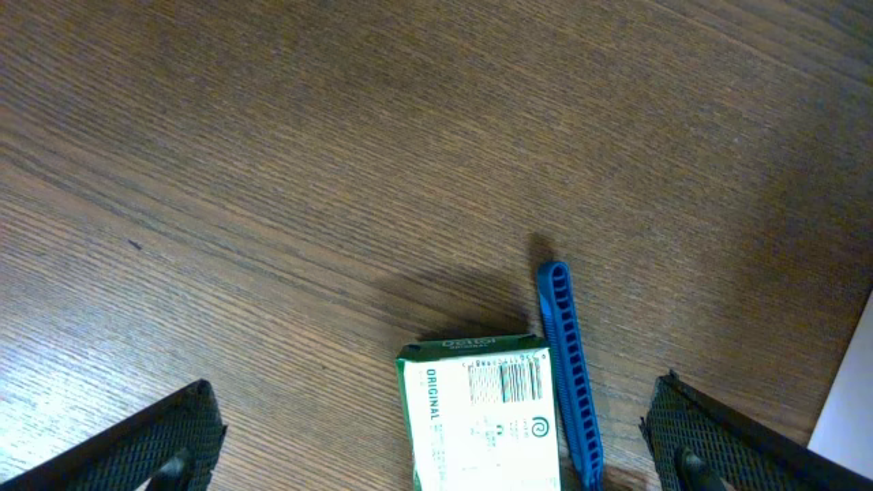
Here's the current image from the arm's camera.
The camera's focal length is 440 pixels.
### After the gripper moves 0.06 metres in its pointing direction, are the fingertips short of the point level with the green-and-white carton at 478,394?
no

### left or right: the green-and-white carton at 478,394 position relative to gripper in the image?
right

### Does the green-and-white carton at 478,394 need to move down or up in the image so that it reaches the blue comb-like strip?
up

### To avoid a collision with the blue comb-like strip, should the gripper sidestep left or right?
left

### do the fingertips overshoot the blue comb-like strip when the gripper goes 0.2 metres forward?
yes

